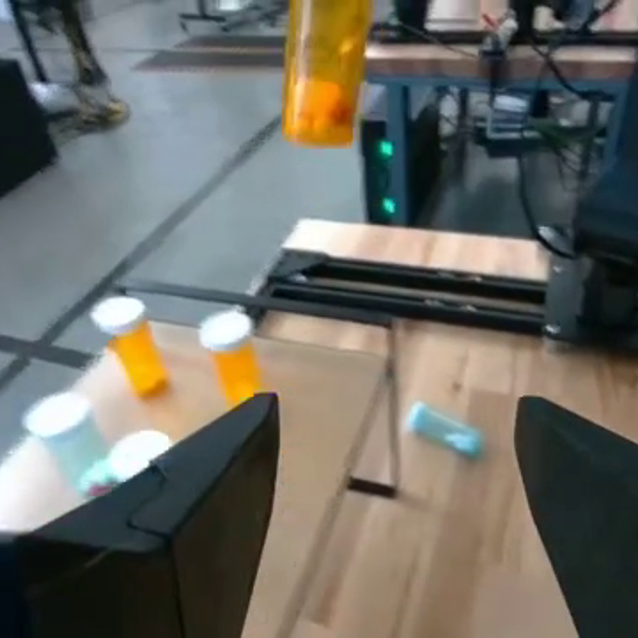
Question: Report the distance the orange medicine bottle at (x=117, y=316) lies ahead of the fingertips along the gripper's heading.
Answer: 21.5 centimetres

Question: Is the gripper more to the left than the orange medicine bottle at (x=117, y=316) is? Answer yes or no.
Answer: No

